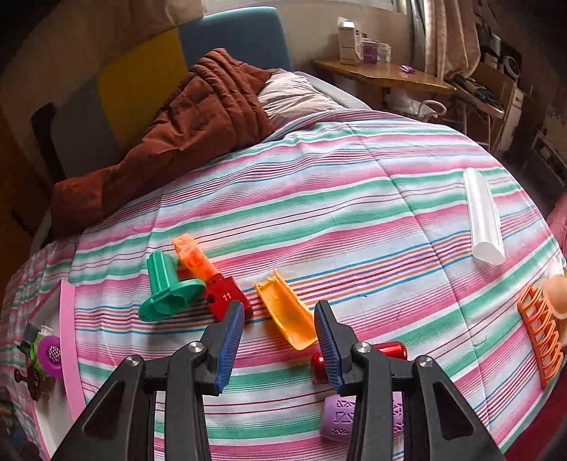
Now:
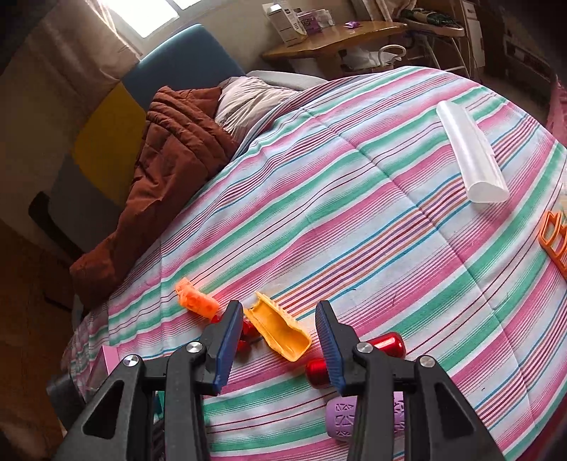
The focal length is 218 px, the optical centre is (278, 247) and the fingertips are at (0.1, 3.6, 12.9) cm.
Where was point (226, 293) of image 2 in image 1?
[230, 264]
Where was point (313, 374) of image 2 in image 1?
[317, 366]
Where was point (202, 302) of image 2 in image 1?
[203, 264]
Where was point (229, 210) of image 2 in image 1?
[252, 185]
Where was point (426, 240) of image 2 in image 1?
[432, 273]
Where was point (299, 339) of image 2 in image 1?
[306, 330]
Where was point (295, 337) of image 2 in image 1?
[302, 326]
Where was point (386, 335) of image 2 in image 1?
[393, 342]
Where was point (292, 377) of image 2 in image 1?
[286, 367]
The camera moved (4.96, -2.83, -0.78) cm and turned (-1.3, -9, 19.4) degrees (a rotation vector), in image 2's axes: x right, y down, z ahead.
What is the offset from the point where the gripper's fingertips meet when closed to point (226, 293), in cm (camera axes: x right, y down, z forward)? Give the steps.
Same point in image 1: (230, 264)
Lens distortion: small
Without the rotation = (230, 264) rotated by (1.3, 9, -19.4) degrees = (272, 268)
Disparity in x = 272 − 226 = 46 px
Pixels from centre = 272 − 278 = -6 px
Depth = (focal length × move right − pixels from centre × move ahead) ÷ disparity = (218 × 4.96 − (-6) × (-0.78)) ÷ 46 = (1081.28 − 4.68) ÷ 46 = 1076.6 ÷ 46 = 23.4 cm
Right of the camera ≈ -5.8 cm
Down from the camera ≈ 5.2 cm
Offset = (right, down, depth) − fingertips = (-5.8, 5.2, 23.4) − (0.1, 3.6, 12.9) = (-5.9, 1.6, 10.5) cm
If I closed now, would that point be between the fingertips? no
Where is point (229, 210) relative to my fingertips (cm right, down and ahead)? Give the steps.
Same point in image 1: (252, 185)
Lens distortion: small
Without the rotation = (252, 185) rotated by (1.3, 9, -19.4) degrees = (266, 187)
Disparity in x = 266 − 229 = 37 px
Pixels from centre = 266 − 278 = -12 px
Depth = (focal length × move right − pixels from centre × move ahead) ÷ disparity = (218 × 4.96 − (-12) × (-0.78)) ÷ 37 = (1081.28 − 9.36) ÷ 37 = 1071.92 ÷ 37 = 29.0 cm
Right of the camera ≈ -6.7 cm
Down from the camera ≈ -5.1 cm
Offset = (right, down, depth) − fingertips = (-6.7, -5.1, 29.0) − (0.1, 3.6, 12.9) = (-6.8, -8.7, 16.1) cm
If I closed now, would that point be between the fingertips? no
